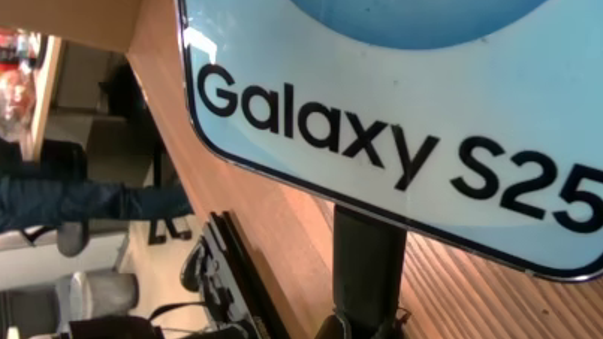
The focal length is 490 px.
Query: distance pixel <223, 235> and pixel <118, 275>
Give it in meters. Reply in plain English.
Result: ~2.91 meters
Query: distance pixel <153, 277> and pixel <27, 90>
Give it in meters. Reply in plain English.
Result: ~1.35 meters
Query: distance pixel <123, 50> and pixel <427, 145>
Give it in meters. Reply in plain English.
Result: ~0.78 meters
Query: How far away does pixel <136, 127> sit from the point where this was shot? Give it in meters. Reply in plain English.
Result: 2.40 meters or so.
